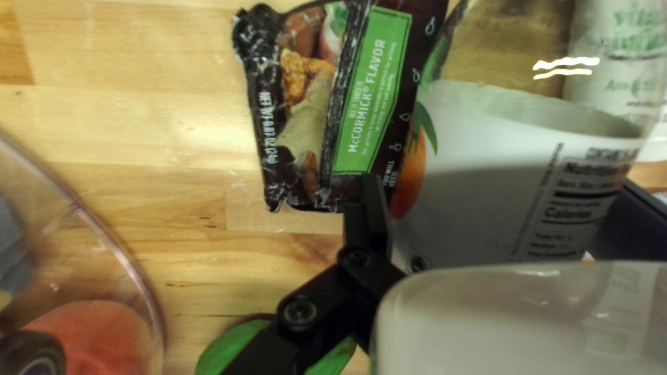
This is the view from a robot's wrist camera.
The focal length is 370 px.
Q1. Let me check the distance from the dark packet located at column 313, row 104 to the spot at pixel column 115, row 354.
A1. 0.149 meters

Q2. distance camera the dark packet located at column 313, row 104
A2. 0.154 meters

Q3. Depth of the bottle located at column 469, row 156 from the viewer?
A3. 0.107 meters

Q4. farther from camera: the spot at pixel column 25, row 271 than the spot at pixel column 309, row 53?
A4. Yep

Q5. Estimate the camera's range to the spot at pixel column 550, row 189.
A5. 0.100 meters

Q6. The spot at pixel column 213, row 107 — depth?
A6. 0.166 meters

